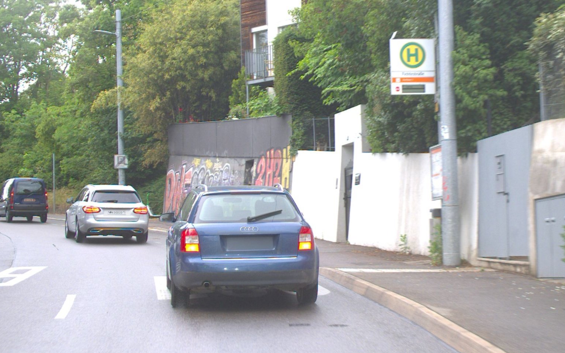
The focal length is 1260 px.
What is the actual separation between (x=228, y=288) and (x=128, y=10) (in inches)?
1674

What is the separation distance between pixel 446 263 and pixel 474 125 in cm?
226

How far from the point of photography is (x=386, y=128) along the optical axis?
2398 centimetres

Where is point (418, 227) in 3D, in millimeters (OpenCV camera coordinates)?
(2590, 971, 23990)

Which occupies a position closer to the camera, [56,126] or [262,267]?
[262,267]

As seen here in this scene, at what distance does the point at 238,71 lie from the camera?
4996 cm

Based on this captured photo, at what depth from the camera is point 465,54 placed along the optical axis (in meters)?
19.9

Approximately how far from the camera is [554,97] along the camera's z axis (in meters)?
17.1

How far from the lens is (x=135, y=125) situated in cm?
5480

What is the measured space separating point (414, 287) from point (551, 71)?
629 cm

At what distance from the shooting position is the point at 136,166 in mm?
54426

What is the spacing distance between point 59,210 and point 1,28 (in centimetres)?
2841

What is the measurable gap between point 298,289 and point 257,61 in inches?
1288

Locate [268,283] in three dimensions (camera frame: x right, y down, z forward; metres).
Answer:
(-0.15, 1.15, 13.66)

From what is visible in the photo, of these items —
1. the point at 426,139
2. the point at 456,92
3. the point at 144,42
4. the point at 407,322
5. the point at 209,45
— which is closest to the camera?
the point at 407,322

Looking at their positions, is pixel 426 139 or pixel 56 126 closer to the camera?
pixel 426 139

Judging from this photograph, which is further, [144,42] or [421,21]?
[144,42]

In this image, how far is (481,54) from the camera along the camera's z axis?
788 inches

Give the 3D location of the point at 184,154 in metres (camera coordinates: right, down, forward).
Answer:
(-3.82, -0.86, 49.31)

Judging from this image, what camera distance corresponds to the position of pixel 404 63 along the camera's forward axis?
20672mm

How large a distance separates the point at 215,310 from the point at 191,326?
163cm

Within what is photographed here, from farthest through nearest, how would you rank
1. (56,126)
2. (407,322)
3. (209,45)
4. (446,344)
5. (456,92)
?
(56,126)
(209,45)
(456,92)
(407,322)
(446,344)

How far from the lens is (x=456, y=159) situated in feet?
65.4
